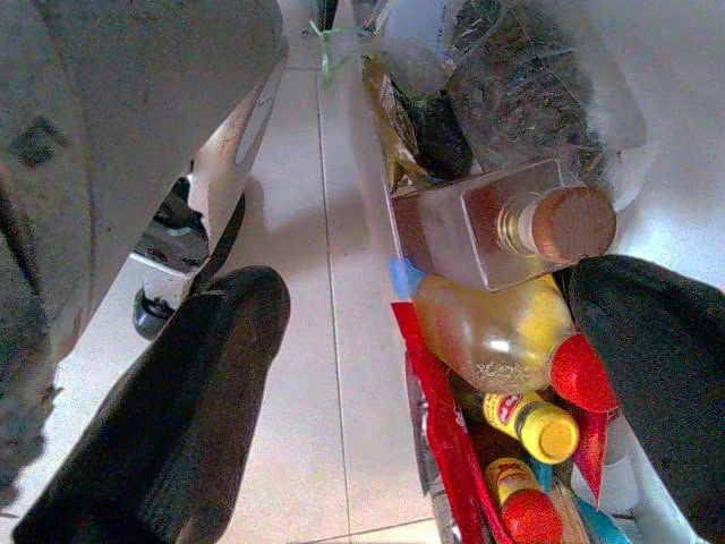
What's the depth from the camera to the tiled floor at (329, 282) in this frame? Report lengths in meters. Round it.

0.63

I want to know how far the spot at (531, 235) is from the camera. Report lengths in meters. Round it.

0.15

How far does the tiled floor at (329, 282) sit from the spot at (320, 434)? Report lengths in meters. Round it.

0.20

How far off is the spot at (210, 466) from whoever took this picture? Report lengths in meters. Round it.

0.06

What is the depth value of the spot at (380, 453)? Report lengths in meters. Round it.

0.64

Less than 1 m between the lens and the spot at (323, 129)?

Yes.

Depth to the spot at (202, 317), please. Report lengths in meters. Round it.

0.07

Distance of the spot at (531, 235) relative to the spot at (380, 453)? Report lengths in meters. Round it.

0.56

